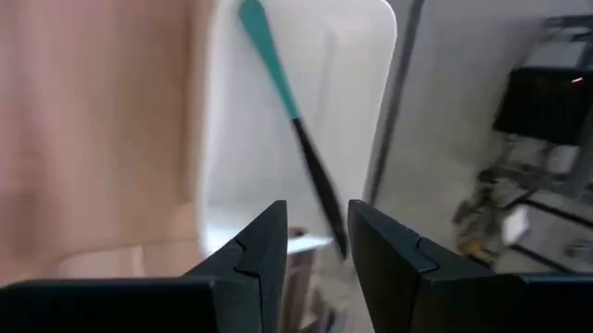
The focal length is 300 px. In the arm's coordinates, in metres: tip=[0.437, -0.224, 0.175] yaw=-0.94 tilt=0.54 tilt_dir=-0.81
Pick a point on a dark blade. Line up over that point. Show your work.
Dark blade: at (317, 170)
Where the gripper would land: (200, 133)
Offset right in the image ≈ 0.080 m
Offset up in the image ≈ -0.029 m
Image right, in the arm's axes = (cos(yaw), sin(yaw)) = (cos(-0.94), sin(-0.94)) = (0.590, -0.808)
Image up, in the arm's axes = (-sin(yaw), cos(yaw)) = (0.808, 0.590)
Move = offset right × image right + offset up × image up = 0.080 × (0.590, -0.808) + (-0.029) × (0.808, 0.590) = (0.024, -0.082) m
New position = tip + move = (0.437, -0.224) + (0.024, -0.082) = (0.461, -0.306) m
Length of the move = √(0.024² + (-0.082)²) = 0.085 m
Already lined up (within 0.02 m)? 0.085 ≥ 0.02, so no
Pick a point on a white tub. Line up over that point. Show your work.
White tub: at (360, 75)
Where the gripper would land: (200, 133)
Offset right in the image ≈ 0.122 m
Offset up in the image ≈ 0.048 m
Image right, in the arm's axes = (cos(yaw), sin(yaw)) = (cos(-0.94), sin(-0.94)) = (0.590, -0.808)
Image up, in the arm's axes = (-sin(yaw), cos(yaw)) = (0.808, 0.590)
Move = offset right × image right + offset up × image up = 0.122 × (0.590, -0.808) + 0.048 × (0.808, 0.590) = (0.111, -0.070) m
New position = tip + move = (0.437, -0.224) + (0.111, -0.070) = (0.548, -0.294) m
Length of the move = √(0.111² + (-0.070)²) = 0.131 m
Already lined up (within 0.02 m)? 0.131 ≥ 0.02, so no
